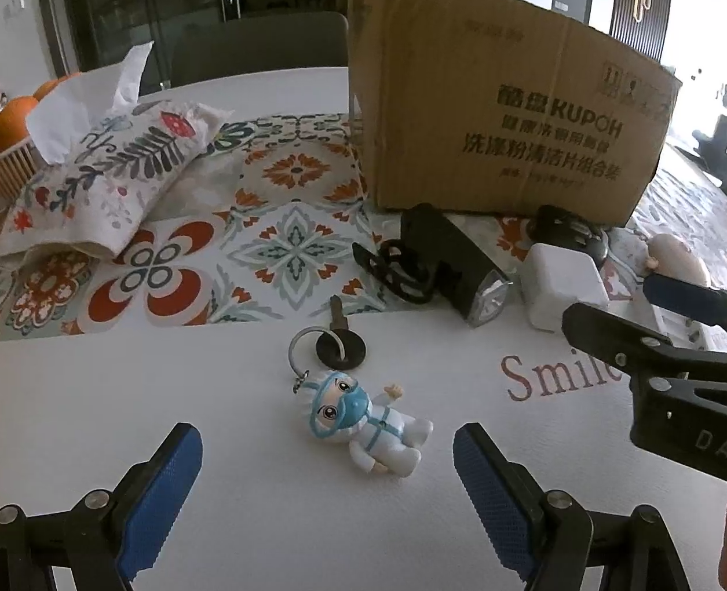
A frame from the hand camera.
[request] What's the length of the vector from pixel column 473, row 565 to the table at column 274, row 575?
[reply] I get 7.5 centimeters.
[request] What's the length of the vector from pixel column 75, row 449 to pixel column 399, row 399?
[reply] I get 15.5 centimeters.
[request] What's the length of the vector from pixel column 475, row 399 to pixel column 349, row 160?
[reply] I get 21.8 centimeters.
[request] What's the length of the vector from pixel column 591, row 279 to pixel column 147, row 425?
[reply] I get 23.2 centimeters.
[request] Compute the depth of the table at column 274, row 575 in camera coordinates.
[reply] 9.5 centimeters from the camera.
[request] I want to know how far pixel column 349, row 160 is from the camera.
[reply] Around 28.4 centimeters.
